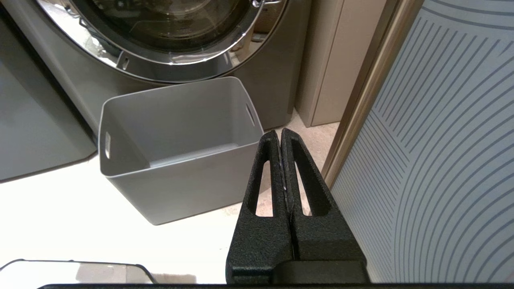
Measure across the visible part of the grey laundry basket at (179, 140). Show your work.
Physical size ≈ 36.6 cm
Edge pixels: (169, 86), (194, 214)
Size in the image = √((194 − 169)² + (214 − 86)²) = 130 px
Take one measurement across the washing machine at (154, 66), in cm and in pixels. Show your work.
Physical size ≈ 65.4 cm
Edge pixels: (47, 66), (299, 66)
Size in the image = 299 − 47 = 252 px
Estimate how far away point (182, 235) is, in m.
0.736
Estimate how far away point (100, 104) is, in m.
0.709
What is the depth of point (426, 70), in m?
0.330
